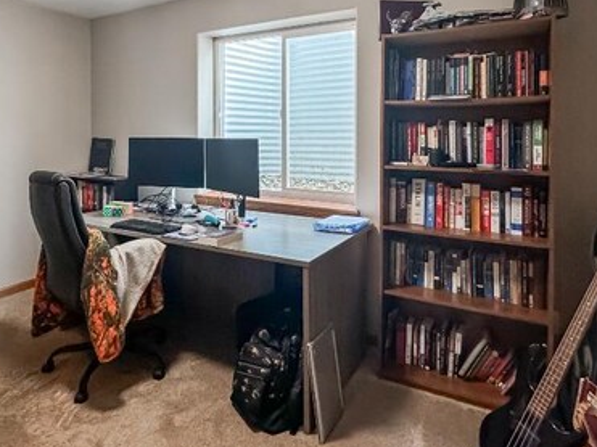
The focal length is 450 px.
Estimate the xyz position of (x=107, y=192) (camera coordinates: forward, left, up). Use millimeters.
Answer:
(3452, 1551, 262)

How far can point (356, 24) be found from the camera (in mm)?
2603

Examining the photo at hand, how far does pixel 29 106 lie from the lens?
3.31 metres

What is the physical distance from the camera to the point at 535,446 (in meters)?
1.66

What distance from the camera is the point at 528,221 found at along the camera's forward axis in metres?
2.21

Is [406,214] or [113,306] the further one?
[406,214]

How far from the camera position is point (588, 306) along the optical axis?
1711mm

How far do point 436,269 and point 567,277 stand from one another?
0.59 meters

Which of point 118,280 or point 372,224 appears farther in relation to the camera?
point 372,224

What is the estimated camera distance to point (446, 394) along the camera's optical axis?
235cm

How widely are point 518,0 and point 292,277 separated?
1880mm

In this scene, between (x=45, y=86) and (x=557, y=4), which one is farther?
(x=45, y=86)

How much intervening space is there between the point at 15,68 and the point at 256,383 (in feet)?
9.82

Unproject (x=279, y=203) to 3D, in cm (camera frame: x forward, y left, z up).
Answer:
(306, 15, 15)

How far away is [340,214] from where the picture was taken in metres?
2.82

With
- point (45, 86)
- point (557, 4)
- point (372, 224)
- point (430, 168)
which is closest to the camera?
point (557, 4)

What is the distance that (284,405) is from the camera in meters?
2.05

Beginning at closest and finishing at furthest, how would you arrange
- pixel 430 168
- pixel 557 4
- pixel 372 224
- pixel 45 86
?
pixel 557 4 → pixel 430 168 → pixel 372 224 → pixel 45 86

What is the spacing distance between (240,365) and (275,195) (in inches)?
55.7

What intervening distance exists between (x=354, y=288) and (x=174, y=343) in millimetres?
1183

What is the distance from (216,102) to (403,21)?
5.51ft

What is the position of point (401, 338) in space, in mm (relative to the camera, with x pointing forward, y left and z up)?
(2523, -525, -582)

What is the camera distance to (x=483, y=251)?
2.37 metres
